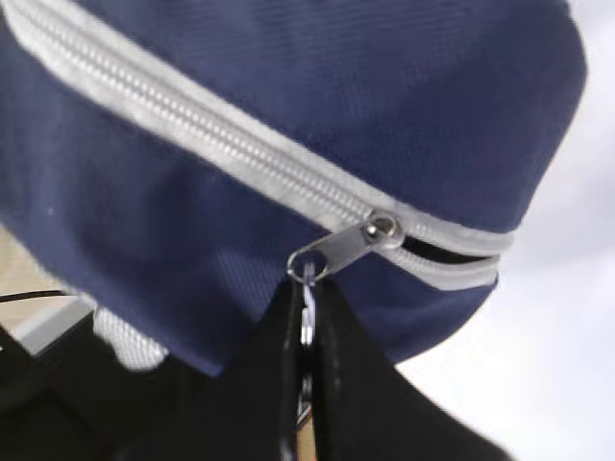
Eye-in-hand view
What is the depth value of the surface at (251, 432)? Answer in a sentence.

The surface at (251, 432) lies at roughly 0.061 m from the camera.

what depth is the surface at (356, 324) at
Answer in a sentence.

From the lens, the surface at (356, 324) is about 0.094 m away.

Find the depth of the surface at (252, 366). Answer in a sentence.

In camera coordinates, the surface at (252, 366) has a depth of 0.080 m.

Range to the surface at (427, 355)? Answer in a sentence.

Relative to the camera, the surface at (427, 355) sits at a depth of 0.313 m.

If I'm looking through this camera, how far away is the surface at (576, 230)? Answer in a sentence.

The depth of the surface at (576, 230) is 0.293 m.

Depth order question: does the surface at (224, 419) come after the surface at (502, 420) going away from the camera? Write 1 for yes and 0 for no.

0

